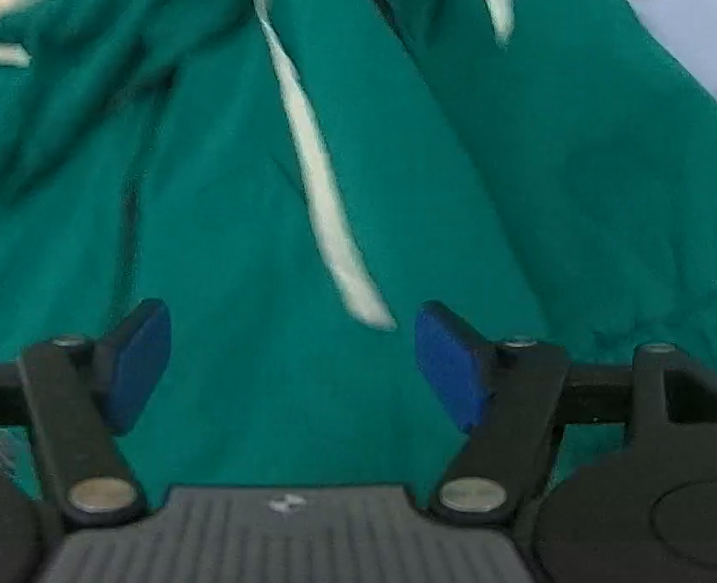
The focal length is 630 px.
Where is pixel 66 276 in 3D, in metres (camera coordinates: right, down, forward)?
(-0.200, -0.005, 0.403)

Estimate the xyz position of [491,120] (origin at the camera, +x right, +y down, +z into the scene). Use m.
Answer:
(0.066, -0.081, 0.296)

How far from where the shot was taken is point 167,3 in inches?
17.57

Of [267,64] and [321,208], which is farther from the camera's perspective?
[267,64]

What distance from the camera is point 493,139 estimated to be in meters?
0.291

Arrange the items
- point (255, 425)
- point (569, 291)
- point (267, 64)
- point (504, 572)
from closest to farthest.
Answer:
1. point (504, 572)
2. point (569, 291)
3. point (255, 425)
4. point (267, 64)

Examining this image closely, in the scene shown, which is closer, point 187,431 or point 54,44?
point 187,431

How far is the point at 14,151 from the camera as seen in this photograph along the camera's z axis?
0.448m

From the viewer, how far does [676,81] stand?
25.3 cm

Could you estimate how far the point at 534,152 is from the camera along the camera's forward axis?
0.279 meters

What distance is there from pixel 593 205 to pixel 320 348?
0.461ft

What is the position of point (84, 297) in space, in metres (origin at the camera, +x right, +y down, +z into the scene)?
(-0.178, 0.009, 0.388)

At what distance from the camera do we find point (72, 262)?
40.4 cm

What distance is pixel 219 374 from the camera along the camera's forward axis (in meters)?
0.317

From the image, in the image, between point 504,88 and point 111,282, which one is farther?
point 111,282

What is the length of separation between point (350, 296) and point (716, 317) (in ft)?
0.545

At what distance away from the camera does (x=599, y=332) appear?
0.799 ft

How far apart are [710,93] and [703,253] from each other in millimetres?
78

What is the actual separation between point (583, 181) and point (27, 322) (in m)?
0.367

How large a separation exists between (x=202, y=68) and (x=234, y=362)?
228 mm

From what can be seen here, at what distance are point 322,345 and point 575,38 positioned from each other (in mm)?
195

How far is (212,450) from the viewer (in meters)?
0.299

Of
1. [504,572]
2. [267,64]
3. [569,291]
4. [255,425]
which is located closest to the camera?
[504,572]
